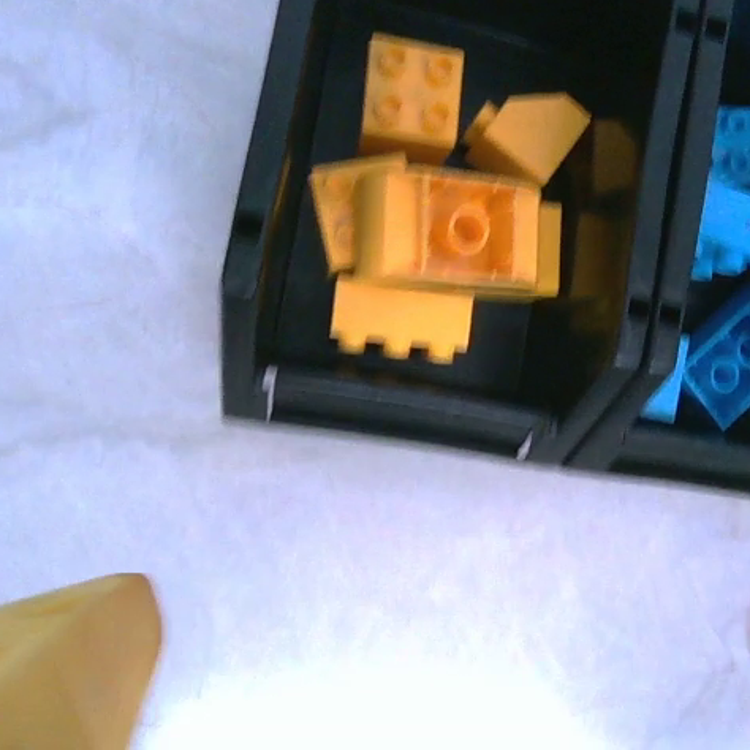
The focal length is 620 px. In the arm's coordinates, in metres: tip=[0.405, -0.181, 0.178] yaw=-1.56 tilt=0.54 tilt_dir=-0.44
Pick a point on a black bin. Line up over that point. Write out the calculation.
Black bin: pixel (255, 260)
Going straight down, the gripper lands at: (350, 472)
Error right in the image ≈ -0.032 m
Error up in the image ≈ 0.066 m
Image right, in the arm's axes = (cos(yaw), sin(yaw)) = (cos(-1.56), sin(-1.56)) = (0.011, -1.000)
Image up, in the arm's axes = (-sin(yaw), cos(yaw)) = (1.000, 0.011)
Move = error right × image right + error up × image up = -0.032 × (0.011, -1.000) + 0.066 × (1.000, 0.011) = (0.066, 0.033) m
Target = tip + move = (0.405, -0.181) + (0.066, 0.033) = (0.471, -0.148) m
Length of the move = √(0.066² + 0.033²) = 0.074 m
Lined up before the move (within 0.02 m)? 0.074 ≥ 0.02, so no
